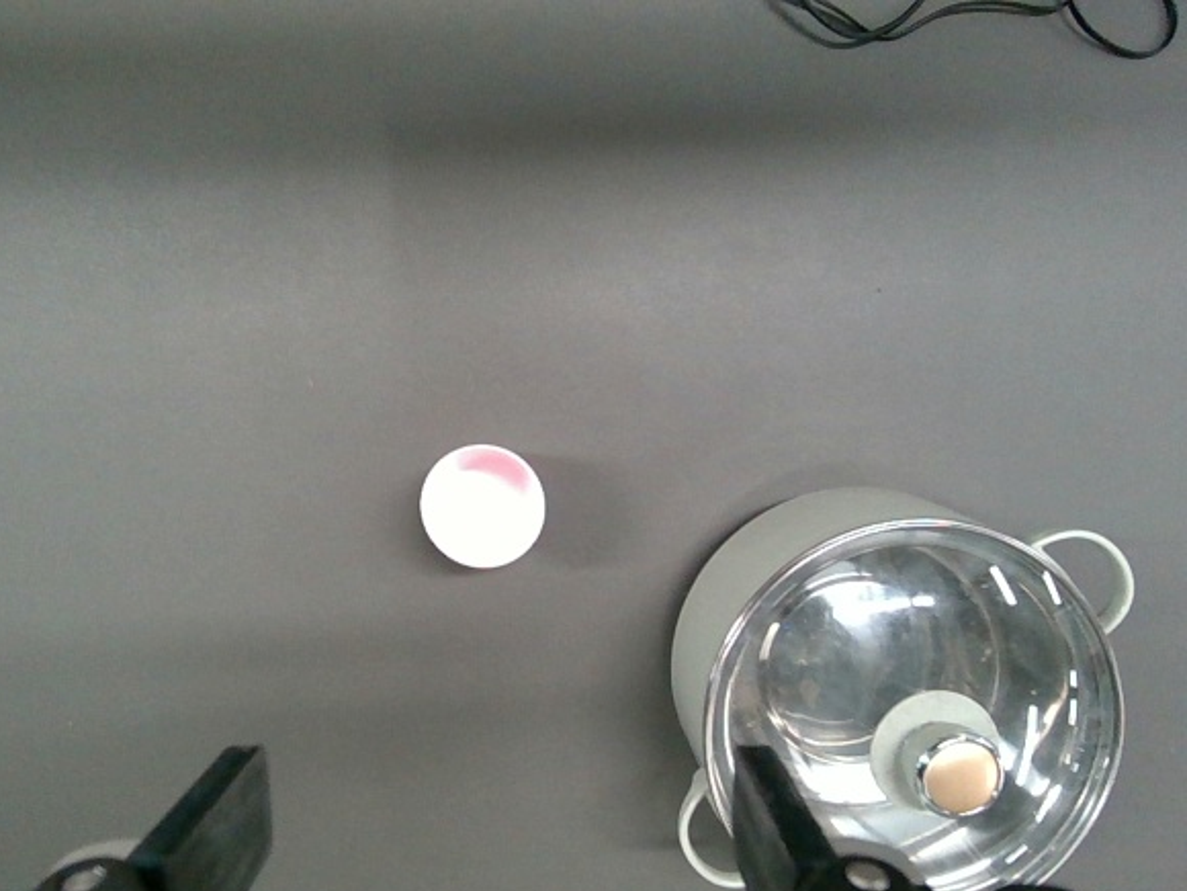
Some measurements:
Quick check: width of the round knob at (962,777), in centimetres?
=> Maybe 4.2 centimetres.
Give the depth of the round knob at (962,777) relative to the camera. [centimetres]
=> Roughly 39.5 centimetres from the viewpoint.
